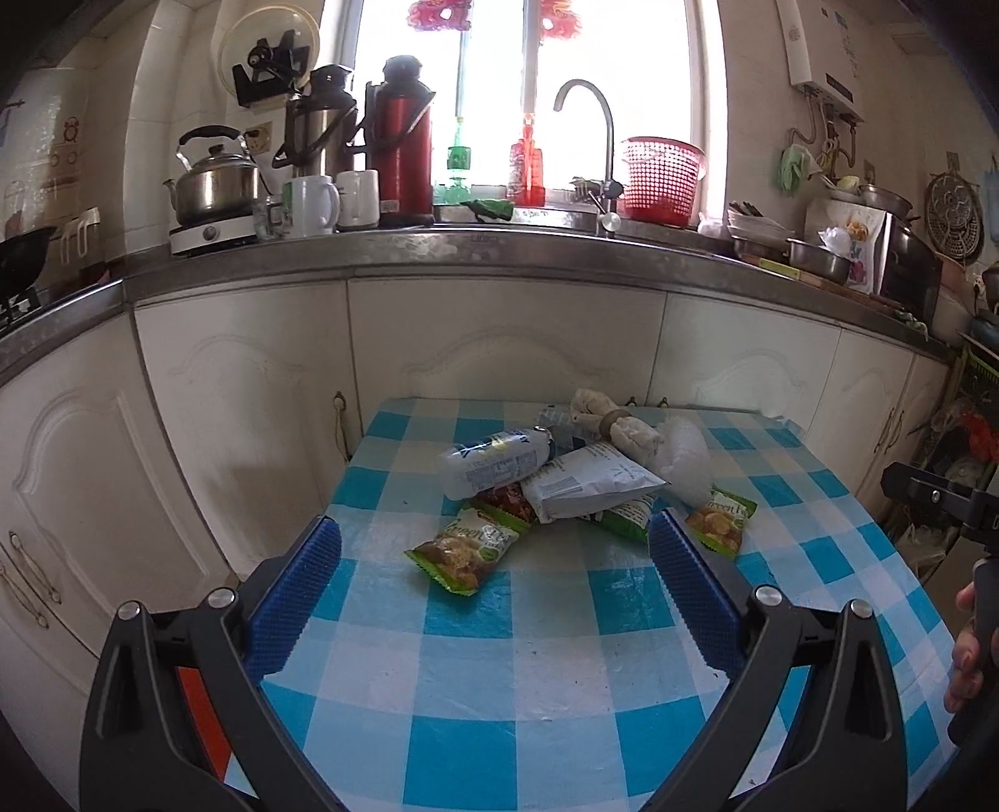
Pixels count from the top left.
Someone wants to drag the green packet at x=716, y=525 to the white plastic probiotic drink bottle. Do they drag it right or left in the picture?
Left.

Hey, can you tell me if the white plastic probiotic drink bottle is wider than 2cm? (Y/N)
Y.

